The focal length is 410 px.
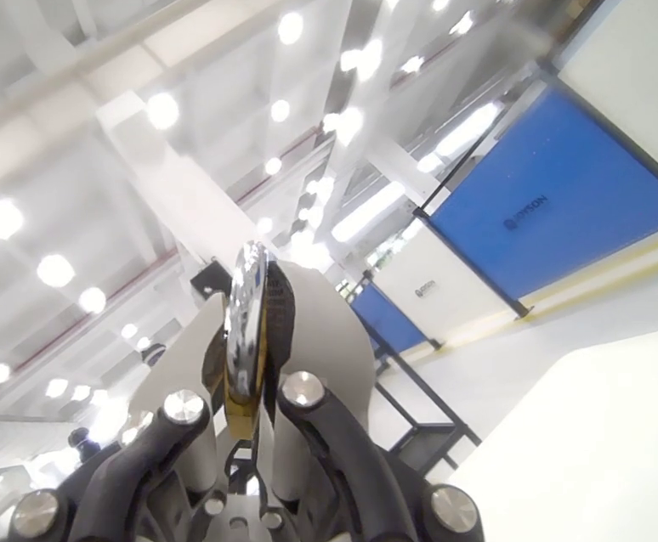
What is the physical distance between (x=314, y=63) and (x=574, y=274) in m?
3.29

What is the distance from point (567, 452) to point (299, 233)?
5740 mm

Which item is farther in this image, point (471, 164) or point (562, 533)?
point (471, 164)

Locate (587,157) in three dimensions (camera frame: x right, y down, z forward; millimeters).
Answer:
(1288, -566, 2268)

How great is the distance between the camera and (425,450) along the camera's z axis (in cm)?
130.8

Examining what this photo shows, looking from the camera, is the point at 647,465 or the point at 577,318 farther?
the point at 577,318

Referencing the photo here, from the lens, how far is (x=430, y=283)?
12.071 feet

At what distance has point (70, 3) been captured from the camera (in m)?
2.42

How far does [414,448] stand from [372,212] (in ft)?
16.26

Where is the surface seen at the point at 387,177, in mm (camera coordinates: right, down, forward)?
(765, -1261, 5852)

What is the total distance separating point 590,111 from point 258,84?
3.00 meters

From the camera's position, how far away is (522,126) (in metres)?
2.39

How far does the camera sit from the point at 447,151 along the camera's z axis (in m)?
5.95

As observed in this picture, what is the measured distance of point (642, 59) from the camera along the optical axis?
185.3 cm

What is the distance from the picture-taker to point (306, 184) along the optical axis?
5.91m

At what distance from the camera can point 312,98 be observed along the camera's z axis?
4.91m

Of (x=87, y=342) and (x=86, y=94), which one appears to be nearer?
(x=86, y=94)
